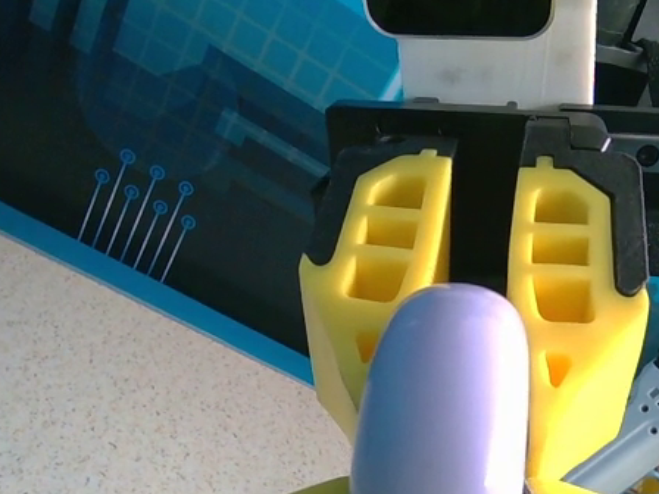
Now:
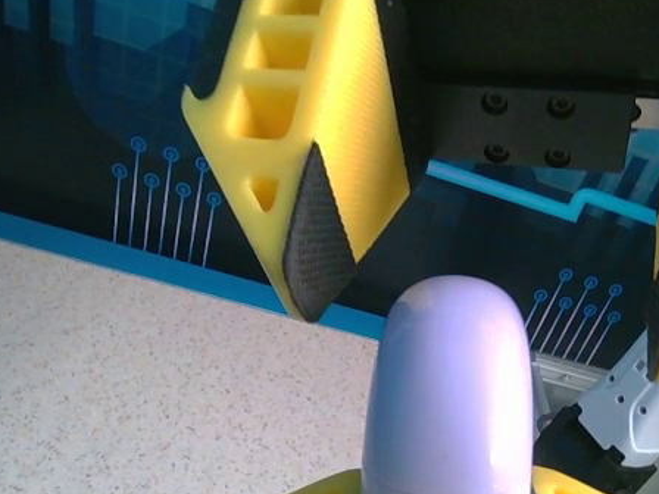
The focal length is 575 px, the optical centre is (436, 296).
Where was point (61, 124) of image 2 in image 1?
[56, 120]
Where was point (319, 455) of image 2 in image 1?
[233, 493]
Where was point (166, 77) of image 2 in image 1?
[172, 103]
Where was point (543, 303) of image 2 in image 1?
hidden
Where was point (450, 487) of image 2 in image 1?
moved
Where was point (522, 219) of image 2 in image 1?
hidden
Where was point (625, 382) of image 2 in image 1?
hidden
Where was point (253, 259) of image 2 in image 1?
[212, 286]
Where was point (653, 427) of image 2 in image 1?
out of view
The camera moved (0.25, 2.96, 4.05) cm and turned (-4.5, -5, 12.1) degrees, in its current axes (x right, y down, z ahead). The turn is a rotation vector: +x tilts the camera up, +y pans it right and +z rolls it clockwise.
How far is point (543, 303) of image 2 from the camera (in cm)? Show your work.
In image 1: hidden, so can't triangulate
Depth ≈ 76.2 cm
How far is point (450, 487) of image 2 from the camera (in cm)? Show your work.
In image 1: it moved, so can't triangulate
Depth ≈ 6.0 cm
